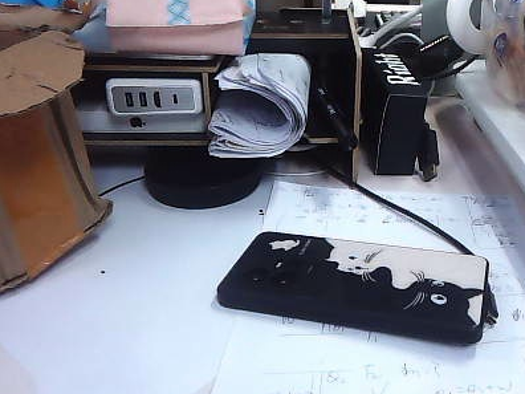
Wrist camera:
Does moving the black phone to the image centre require increasing its x-coordinate?
No.
To move the black phone toward the frame edge it is already nearest, should the wrist yaw left or right?
Left.
